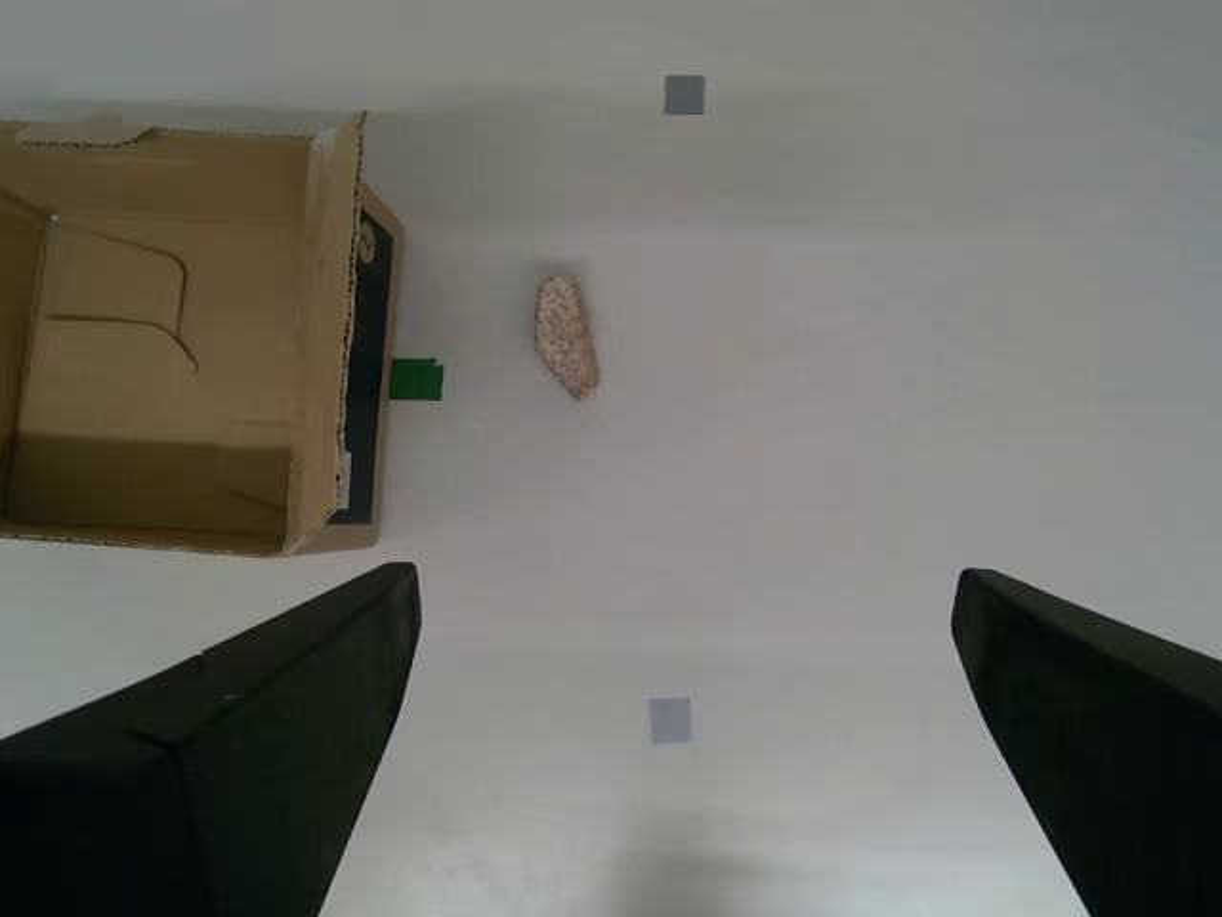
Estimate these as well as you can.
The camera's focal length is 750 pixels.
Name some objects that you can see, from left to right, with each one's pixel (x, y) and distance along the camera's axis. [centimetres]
1. green tape piece: [411, 379], 43.8 cm
2. gray square marker: [684, 94], 43.9 cm

